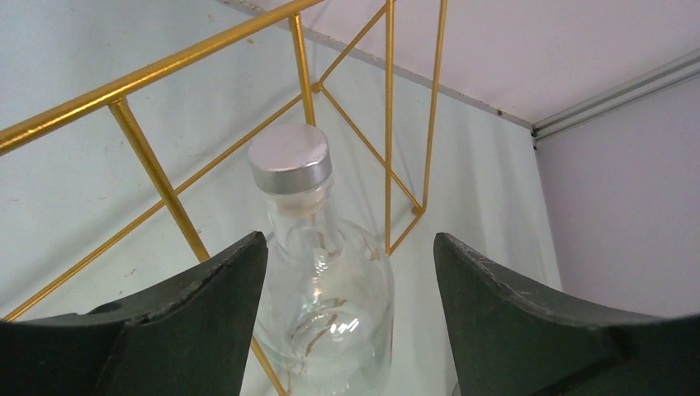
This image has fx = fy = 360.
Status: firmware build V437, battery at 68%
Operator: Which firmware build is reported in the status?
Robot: The firmware build is V437.
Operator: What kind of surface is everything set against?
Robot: It is a plain, pale surface that meets a light-coloured wall.
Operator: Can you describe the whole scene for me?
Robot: A clear glass bottle with a silvery cap stands among the thin bars of a gold-coloured metal frame. Two dark gripper fingers reach in from the bottom of the view, on either side of the bottle. Behind everything are a pale surface and a plain, light wall.
Operator: Relative to my fingertips, how far to the side is the gold wine rack at pixel [160, 186]? Roughly is fine.
Robot: 7 cm left
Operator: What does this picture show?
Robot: It shows a gripper's two dark fingers around a clear, silver-capped bottle by a gold-coloured wire frame.
